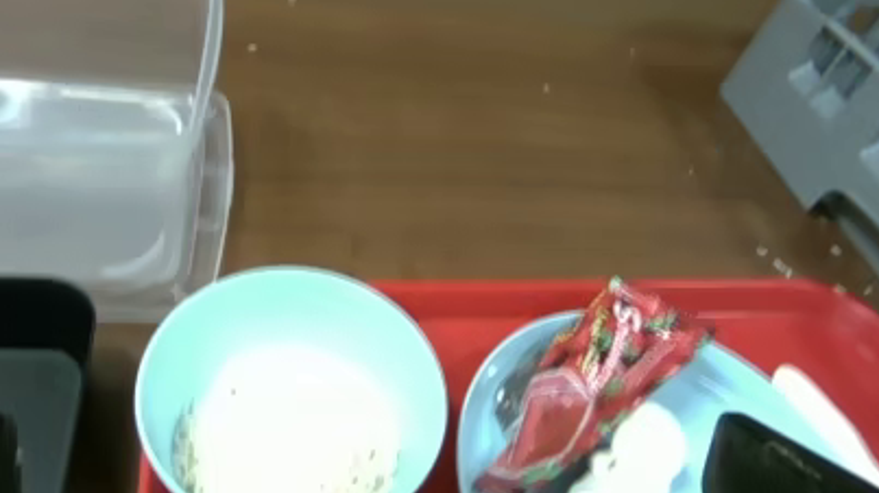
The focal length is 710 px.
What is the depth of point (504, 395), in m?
0.328
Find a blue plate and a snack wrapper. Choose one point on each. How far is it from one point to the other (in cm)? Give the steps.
Blue plate: pixel (487, 389), depth ≈ 32.6 cm
Snack wrapper: pixel (596, 376), depth ≈ 32.0 cm
Offset in the image plane ≈ 4.9 cm
Depth offset = 32.6 - 32.0 = 0.6 cm
Straight-line distance = √(offset in the image plane² + depth offset²) = √(4.9² + 0.6²) = 4.9 cm
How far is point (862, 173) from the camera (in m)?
0.451
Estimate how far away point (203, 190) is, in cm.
40.6
